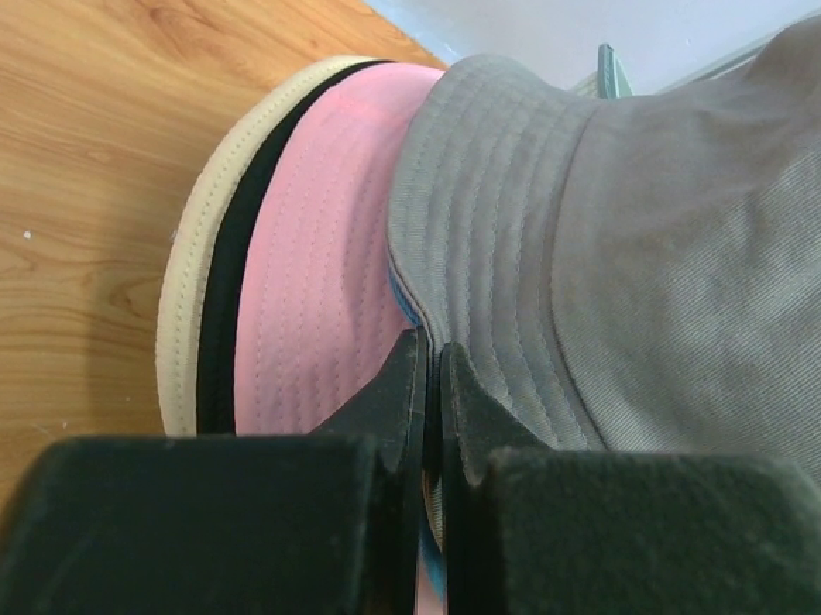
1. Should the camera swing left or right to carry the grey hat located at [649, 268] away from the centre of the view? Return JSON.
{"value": "left"}
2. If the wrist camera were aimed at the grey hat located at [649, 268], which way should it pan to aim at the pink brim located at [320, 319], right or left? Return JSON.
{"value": "left"}
